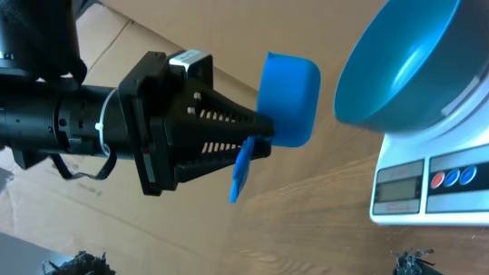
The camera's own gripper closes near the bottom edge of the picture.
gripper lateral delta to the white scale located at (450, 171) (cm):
right by 17.2
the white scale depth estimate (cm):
25.4
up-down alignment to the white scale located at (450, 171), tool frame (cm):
down by 4.2
